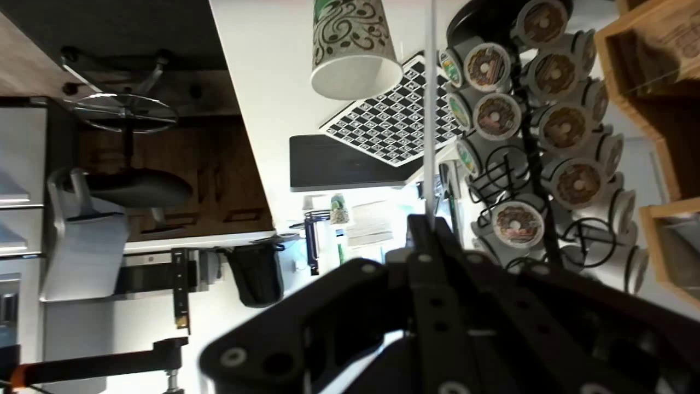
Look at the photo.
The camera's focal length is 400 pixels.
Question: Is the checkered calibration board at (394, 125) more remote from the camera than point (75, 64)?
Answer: No.

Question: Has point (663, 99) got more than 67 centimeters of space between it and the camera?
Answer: No.

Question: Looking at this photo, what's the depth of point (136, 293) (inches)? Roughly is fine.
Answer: 115 inches.

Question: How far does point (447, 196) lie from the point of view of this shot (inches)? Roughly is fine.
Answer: 47 inches.

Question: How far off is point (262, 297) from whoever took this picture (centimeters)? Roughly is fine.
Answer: 313 centimeters.

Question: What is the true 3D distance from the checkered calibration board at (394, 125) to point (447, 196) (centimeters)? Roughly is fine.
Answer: 51 centimeters.

